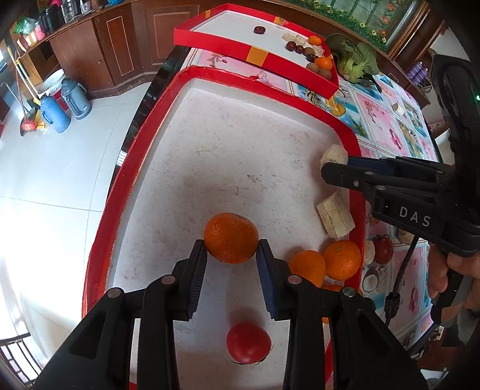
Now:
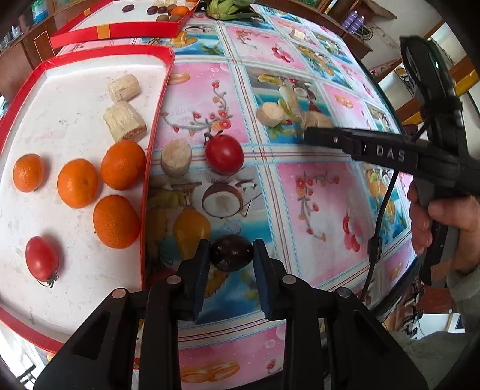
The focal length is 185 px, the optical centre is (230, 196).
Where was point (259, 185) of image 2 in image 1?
[387, 269]
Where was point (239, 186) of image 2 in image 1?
[379, 270]
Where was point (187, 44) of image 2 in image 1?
[341, 114]
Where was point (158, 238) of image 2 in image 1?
hidden
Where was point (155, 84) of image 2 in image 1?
hidden
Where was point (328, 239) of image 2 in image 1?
[403, 303]
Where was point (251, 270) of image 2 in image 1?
hidden
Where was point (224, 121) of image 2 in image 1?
hidden
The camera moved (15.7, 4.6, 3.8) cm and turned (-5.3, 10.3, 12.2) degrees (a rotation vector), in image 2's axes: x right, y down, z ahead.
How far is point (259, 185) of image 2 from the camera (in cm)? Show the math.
In image 1: (387, 269)
Lens distortion: too large to triangulate
Estimated depth ≈ 16.4 cm
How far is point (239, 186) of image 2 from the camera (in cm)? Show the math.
In image 1: (379, 270)
Lens distortion: too large to triangulate
Estimated depth ≈ 15.9 cm
